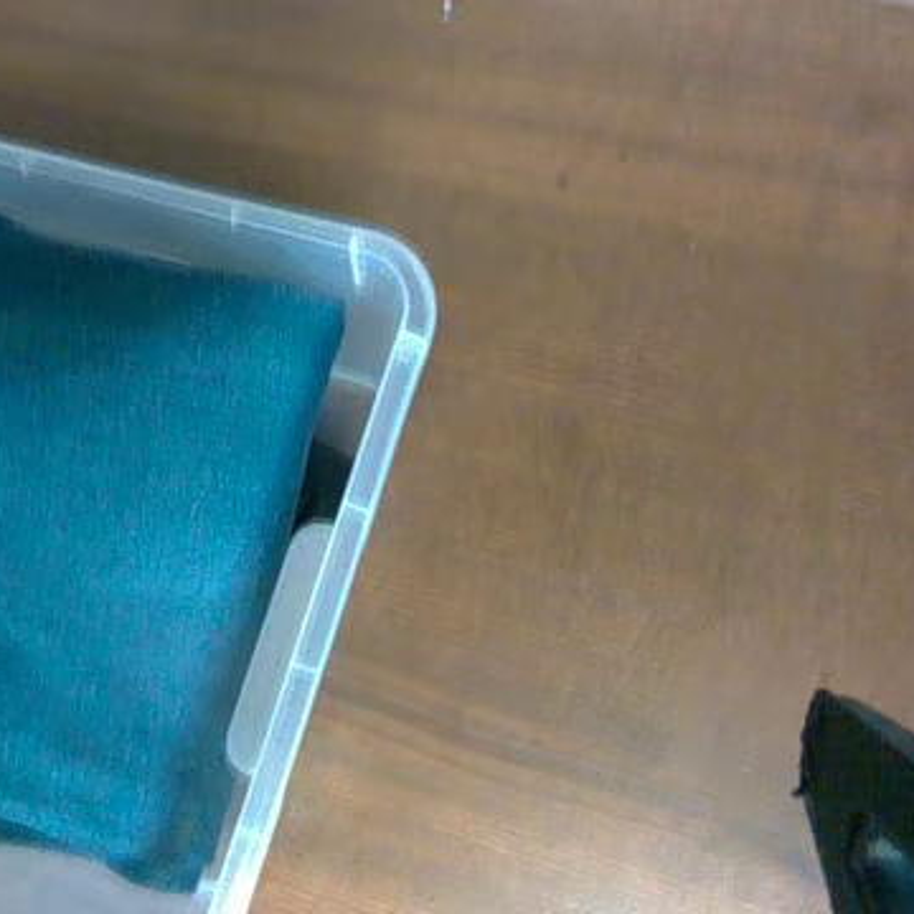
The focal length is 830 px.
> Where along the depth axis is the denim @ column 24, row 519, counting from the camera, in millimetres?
~295 millimetres
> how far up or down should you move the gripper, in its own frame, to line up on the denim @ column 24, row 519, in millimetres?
Down by 72 millimetres
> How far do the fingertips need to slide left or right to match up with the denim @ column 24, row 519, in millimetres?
Left by 116 millimetres
